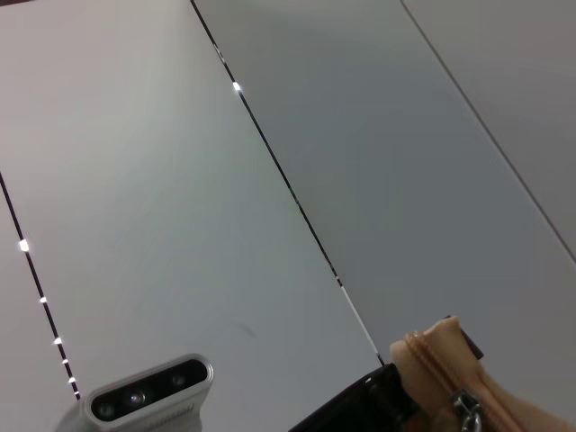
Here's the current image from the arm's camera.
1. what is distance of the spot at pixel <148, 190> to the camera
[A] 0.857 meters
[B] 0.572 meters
A
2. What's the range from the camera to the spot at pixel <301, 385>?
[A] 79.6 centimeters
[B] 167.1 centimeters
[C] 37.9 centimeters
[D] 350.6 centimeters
A
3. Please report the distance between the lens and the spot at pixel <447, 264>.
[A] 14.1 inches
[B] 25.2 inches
B
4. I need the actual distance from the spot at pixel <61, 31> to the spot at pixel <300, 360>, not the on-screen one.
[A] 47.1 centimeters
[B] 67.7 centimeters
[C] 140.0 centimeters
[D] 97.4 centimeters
B
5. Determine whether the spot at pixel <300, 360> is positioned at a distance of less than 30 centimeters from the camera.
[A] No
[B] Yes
A
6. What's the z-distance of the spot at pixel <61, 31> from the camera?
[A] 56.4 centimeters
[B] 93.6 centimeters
B
